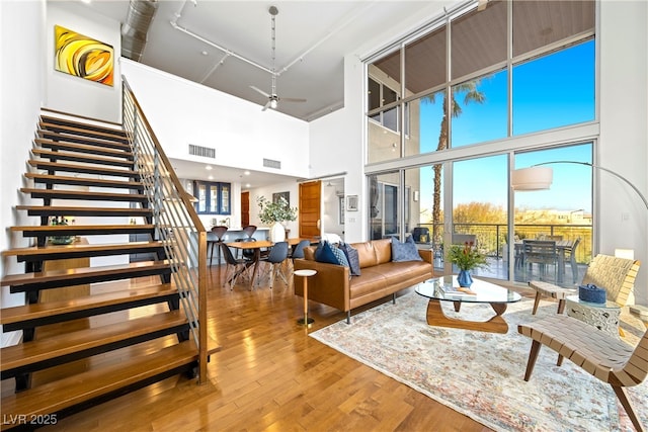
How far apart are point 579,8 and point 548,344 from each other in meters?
5.25

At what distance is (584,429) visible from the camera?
5.23ft

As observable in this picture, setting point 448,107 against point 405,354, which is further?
point 448,107

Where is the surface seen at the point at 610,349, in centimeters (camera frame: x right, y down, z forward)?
(187, 88, 177)

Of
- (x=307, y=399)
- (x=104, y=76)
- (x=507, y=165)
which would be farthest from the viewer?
(x=104, y=76)

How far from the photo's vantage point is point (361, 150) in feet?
22.2

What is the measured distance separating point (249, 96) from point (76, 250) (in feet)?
28.3

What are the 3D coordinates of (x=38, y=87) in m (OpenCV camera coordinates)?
(-4.21, -1.90, 3.99)

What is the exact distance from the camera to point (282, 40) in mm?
6426

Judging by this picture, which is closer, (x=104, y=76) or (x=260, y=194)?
(x=104, y=76)

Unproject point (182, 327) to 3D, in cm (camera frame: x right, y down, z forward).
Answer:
(-112, 89, 215)

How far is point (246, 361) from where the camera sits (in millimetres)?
2307

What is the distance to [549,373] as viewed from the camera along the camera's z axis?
2123mm

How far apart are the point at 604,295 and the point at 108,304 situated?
4161 mm

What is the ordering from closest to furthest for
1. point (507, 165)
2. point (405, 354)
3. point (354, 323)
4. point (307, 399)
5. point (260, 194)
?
point (307, 399), point (405, 354), point (354, 323), point (507, 165), point (260, 194)

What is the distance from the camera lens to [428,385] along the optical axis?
6.50 ft

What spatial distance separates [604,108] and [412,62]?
3.64m

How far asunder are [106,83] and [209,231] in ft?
12.4

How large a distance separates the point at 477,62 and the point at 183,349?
6.41 meters

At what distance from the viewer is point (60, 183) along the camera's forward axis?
2992mm

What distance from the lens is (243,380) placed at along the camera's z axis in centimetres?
204

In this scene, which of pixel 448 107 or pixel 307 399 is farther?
pixel 448 107

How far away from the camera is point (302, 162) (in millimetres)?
8023
